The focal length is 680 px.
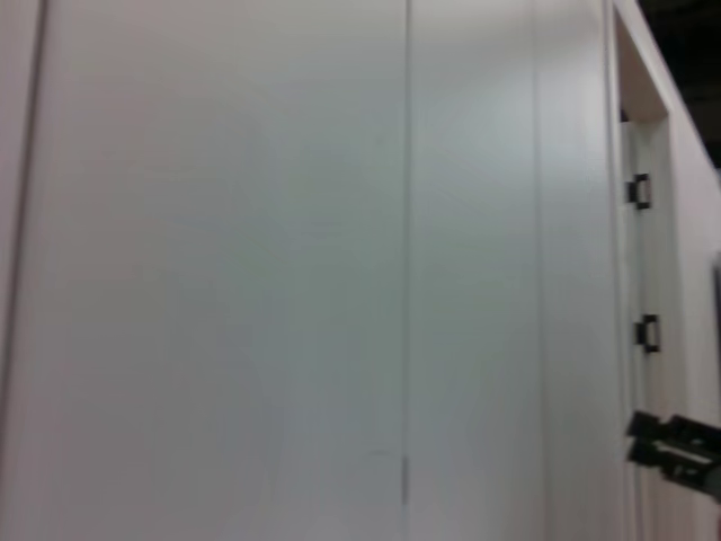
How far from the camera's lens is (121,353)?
1.232 feet

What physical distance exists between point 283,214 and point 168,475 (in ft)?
0.616

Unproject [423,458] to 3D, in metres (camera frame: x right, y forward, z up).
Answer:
(0.062, 0.609, -0.164)

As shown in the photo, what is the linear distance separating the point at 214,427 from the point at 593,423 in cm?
68.3

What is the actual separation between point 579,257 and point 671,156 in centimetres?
58.6

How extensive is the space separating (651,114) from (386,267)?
105.3 centimetres

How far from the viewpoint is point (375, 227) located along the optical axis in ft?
1.869

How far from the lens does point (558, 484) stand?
2.769 feet

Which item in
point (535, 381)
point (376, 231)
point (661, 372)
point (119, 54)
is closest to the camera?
point (119, 54)

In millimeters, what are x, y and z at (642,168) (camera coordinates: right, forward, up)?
(592, 1416, 215)

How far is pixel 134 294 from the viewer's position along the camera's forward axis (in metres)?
0.384

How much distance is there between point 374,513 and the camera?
0.548 metres

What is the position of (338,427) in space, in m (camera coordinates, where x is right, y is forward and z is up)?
(-0.011, 0.519, -0.117)

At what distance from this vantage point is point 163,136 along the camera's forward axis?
1.329 ft

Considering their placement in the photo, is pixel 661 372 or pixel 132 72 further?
pixel 661 372

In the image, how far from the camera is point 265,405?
460 mm

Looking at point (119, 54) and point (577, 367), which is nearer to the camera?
point (119, 54)

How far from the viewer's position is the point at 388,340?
0.578 m

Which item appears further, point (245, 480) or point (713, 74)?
point (713, 74)

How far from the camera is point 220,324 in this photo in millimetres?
432

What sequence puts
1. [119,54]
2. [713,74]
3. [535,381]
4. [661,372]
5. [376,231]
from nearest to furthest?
[119,54]
[376,231]
[535,381]
[661,372]
[713,74]

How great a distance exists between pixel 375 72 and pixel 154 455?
0.357m

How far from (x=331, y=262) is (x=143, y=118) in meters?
0.182
